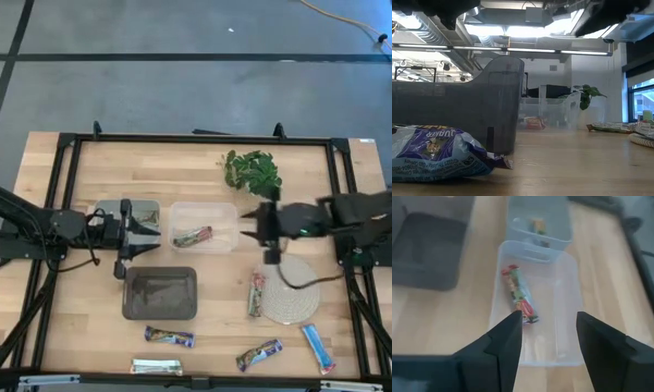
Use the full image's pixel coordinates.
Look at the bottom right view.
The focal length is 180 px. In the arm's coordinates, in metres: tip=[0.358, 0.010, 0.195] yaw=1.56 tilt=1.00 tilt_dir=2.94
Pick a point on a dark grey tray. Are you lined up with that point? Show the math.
Dark grey tray: at (421, 236)
Spot straight below the gripper: (499, 378)
Error right in the image ~ -0.181 m
Error up in the image ~ 0.236 m
Image right, in the arm's axes = (cos(yaw), sin(yaw)) = (cos(1.56), sin(1.56)) = (0.011, 1.000)
Image up, in the arm's axes = (-sin(yaw), cos(yaw)) = (-1.000, 0.011)
Move = error right * image right + error up * image up = -0.181 * (0.011, 1.000) + 0.236 * (-1.000, 0.011) = (-0.238, -0.178) m
Target = tip + move = (0.358, 0.010) + (-0.238, -0.178) = (0.120, -0.168) m
Distance to move = sqrt((-0.238)**2 + (-0.178)**2) = 0.297 m
Lined up (within 0.02 m)? 0.297 >= 0.02, so no
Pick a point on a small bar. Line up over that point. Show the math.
Small bar: at (538, 225)
Spot straight below the gripper: (499, 378)
Error right in the image ~ 0.053 m
Error up in the image ~ 0.344 m
Image right, in the arm's axes = (cos(yaw), sin(yaw)) = (cos(1.56), sin(1.56)) = (0.011, 1.000)
Image up, in the arm's axes = (-sin(yaw), cos(yaw)) = (-1.000, 0.011)
Move = error right * image right + error up * image up = 0.053 * (0.011, 1.000) + 0.344 * (-1.000, 0.011) = (-0.343, 0.057) m
Target = tip + move = (0.358, 0.010) + (-0.343, 0.057) = (0.015, 0.067) m
Distance to move = sqrt((-0.343)**2 + 0.057**2) = 0.348 m
Lined up before the move (within 0.02 m)? 0.348 >= 0.02, so no
